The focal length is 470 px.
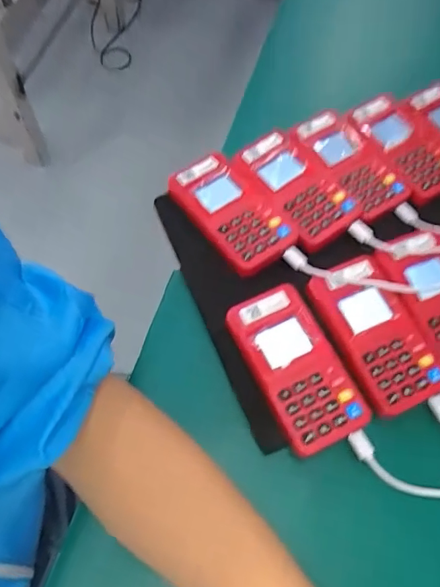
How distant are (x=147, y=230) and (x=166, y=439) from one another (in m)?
1.629

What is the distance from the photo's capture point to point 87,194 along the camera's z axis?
1.667 metres

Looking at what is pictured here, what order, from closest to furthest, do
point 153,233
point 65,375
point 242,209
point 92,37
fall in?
1. point 65,375
2. point 242,209
3. point 92,37
4. point 153,233

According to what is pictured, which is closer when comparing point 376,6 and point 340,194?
point 340,194

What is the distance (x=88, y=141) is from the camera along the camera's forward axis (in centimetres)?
156.2

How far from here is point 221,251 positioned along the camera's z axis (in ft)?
1.278

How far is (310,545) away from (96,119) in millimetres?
1467

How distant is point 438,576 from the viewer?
0.309 m

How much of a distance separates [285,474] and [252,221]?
19.7cm

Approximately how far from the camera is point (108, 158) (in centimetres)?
158.4

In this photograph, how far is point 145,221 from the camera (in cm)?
183.8

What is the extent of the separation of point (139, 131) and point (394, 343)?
137.4cm

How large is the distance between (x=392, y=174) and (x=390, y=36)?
0.524m

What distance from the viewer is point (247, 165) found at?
1.369ft

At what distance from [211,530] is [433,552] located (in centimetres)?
15.9

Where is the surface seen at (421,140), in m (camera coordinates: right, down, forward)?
(0.190, -0.144, 0.440)

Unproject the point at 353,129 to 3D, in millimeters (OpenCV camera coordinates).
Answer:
(124, -152, 433)

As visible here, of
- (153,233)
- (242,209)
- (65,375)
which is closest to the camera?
(65,375)

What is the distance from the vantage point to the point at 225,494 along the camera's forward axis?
27.4 cm

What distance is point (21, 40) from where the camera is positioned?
1.392 meters

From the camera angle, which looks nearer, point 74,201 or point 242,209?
point 242,209

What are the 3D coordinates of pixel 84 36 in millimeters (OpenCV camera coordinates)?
(-388, -734, 1338)
